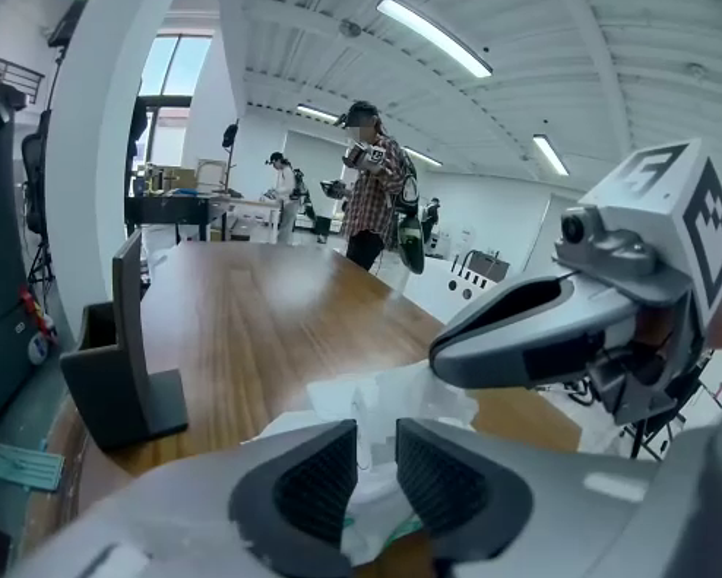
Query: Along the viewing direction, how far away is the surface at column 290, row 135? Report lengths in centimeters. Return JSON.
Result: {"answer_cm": 460.4}
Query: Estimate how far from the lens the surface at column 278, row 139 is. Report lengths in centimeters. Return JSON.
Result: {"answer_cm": 456.1}
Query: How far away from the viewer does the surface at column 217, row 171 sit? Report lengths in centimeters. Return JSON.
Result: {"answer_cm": 437.0}
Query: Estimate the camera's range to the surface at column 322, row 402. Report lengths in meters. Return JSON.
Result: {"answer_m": 0.172}
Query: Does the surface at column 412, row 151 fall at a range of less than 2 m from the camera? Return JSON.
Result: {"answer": false}
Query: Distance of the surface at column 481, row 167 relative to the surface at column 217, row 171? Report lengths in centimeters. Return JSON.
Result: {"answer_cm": 602.6}
